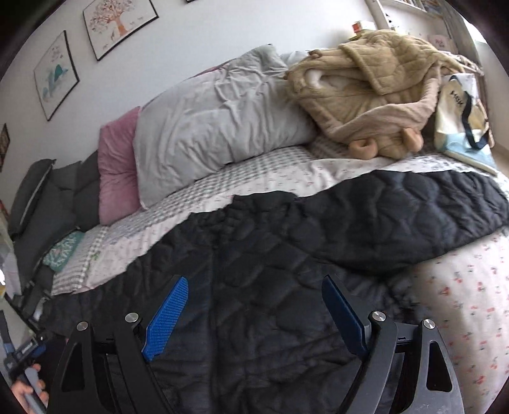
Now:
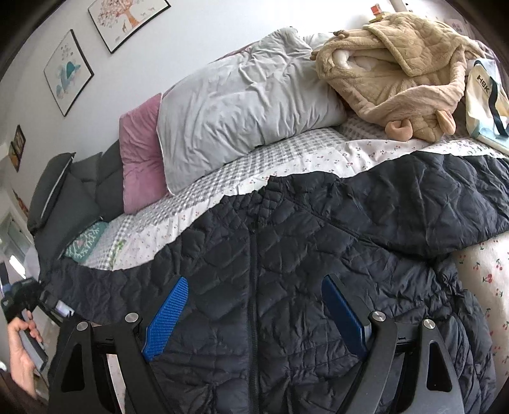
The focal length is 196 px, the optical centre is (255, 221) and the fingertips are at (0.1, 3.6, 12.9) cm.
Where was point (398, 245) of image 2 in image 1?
[349, 261]
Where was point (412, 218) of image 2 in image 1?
[364, 235]
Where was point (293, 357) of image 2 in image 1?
[247, 363]
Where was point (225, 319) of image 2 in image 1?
[188, 328]
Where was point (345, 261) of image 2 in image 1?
[297, 276]
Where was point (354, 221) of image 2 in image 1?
[308, 239]
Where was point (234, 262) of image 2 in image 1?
[197, 276]
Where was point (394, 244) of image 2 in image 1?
[345, 260]
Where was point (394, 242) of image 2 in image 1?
[345, 259]
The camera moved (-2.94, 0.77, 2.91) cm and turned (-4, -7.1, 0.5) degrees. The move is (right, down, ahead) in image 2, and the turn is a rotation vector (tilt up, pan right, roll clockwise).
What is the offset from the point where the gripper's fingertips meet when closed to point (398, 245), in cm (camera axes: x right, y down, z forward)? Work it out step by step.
In image 1: (349, 261)
Lens distortion: too large to triangulate
Estimated depth ≈ 22.9 cm
Right of the camera ≈ 21.0 cm
Down from the camera ≈ 3.6 cm
Offset = (right, down, depth) - fingertips = (21.0, 3.6, 22.9) - (0.1, 3.6, 12.9) = (20.9, 0.0, 10.0) cm
Would the fingertips close on that exact spot? no
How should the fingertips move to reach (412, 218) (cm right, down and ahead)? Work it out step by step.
In image 1: (364, 235)
Lens distortion: too large to triangulate
Estimated depth ≈ 22.6 cm
Right of the camera ≈ 23.9 cm
Down from the camera ≈ -0.4 cm
Offset = (right, down, depth) - fingertips = (23.9, -0.4, 22.6) - (0.1, 3.6, 12.9) = (23.8, -4.0, 9.7) cm
Would the fingertips close on that exact spot? no
